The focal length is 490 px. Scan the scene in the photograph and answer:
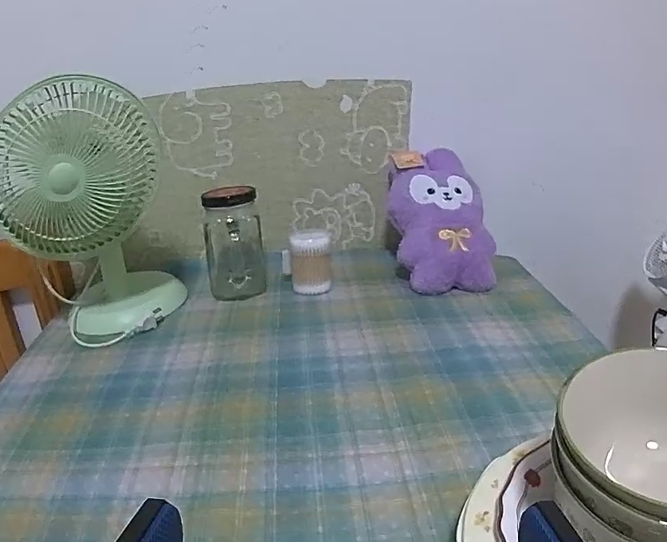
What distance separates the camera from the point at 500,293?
0.64m

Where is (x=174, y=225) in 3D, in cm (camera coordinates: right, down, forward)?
(-24.8, -7.8, 74.9)

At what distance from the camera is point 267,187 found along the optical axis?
0.74m

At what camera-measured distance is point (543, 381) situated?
0.44 m

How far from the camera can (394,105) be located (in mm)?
709

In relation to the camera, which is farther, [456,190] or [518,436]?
[456,190]

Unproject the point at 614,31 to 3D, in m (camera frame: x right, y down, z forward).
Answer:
(0.459, -0.437, 0.669)

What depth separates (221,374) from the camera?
18.90 inches

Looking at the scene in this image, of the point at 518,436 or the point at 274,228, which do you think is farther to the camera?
the point at 274,228

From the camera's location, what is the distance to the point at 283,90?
2.272 ft

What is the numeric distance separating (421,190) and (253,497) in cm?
47.5

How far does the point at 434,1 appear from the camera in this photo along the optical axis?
2.148ft

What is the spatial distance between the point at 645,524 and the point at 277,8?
2.383 ft

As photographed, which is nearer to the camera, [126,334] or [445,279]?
[126,334]

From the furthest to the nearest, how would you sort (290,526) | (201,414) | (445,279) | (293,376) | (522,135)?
1. (522,135)
2. (445,279)
3. (293,376)
4. (201,414)
5. (290,526)

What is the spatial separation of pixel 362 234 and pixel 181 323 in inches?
12.66

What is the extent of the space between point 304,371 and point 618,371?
0.31m

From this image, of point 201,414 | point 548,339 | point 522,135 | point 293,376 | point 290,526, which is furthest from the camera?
point 522,135

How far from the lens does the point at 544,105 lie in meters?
0.72

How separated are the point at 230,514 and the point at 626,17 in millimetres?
917

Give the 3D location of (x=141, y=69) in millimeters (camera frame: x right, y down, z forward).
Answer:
(-283, -315, 660)

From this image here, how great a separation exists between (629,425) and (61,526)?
1.281 feet

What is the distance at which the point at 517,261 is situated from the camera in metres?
0.81
